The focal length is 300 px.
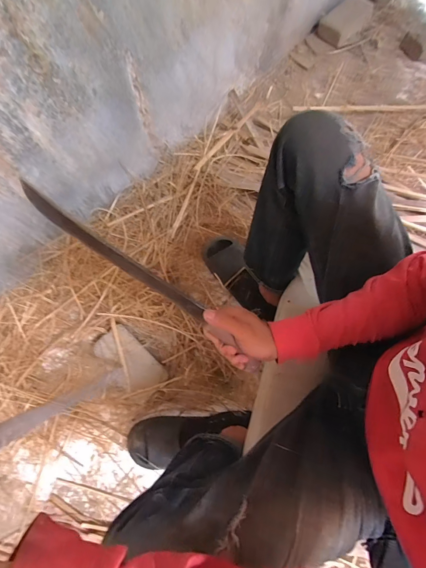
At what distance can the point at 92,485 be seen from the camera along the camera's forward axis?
783 mm

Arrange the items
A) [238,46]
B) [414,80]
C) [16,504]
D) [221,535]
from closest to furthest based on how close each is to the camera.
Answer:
1. [221,535]
2. [16,504]
3. [238,46]
4. [414,80]

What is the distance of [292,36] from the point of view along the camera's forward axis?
109.0 centimetres

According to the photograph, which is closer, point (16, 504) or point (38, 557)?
point (38, 557)

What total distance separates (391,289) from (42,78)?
0.730 meters

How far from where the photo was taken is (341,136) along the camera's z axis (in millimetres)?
444

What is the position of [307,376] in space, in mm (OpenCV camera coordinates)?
(173, 171, 558)

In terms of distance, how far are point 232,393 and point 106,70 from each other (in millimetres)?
842

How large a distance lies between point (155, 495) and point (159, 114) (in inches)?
35.74

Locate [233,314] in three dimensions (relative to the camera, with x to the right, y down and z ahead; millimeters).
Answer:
(31, 45, 447)

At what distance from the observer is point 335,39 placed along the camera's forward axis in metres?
1.144

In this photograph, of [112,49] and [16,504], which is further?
[16,504]

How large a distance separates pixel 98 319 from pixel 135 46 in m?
0.683

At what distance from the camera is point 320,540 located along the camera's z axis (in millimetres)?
380

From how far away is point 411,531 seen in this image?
277mm

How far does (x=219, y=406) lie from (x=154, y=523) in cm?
48.7

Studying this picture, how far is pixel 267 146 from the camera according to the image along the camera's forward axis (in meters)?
0.995

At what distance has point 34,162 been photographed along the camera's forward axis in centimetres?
68.9

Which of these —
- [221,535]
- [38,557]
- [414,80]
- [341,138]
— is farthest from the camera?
[414,80]

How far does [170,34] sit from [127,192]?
0.417 meters

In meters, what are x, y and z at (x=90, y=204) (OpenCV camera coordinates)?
(-0.361, -0.234, 0.893)

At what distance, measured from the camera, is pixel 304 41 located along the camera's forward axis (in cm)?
114.3
